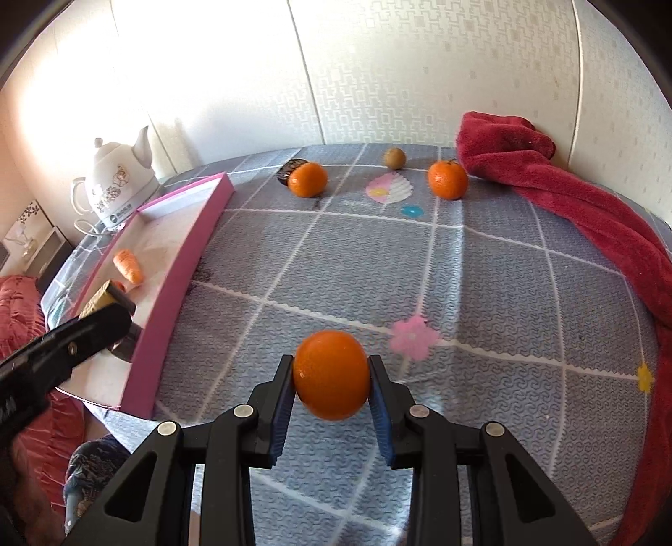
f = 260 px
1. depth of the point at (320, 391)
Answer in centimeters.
10 cm.
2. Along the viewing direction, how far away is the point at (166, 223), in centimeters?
30 cm.
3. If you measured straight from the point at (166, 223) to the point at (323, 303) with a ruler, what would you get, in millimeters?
287 mm.
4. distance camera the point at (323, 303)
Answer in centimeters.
17 cm.
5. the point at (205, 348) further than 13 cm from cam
Yep.
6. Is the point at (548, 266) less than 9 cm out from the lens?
Nope.
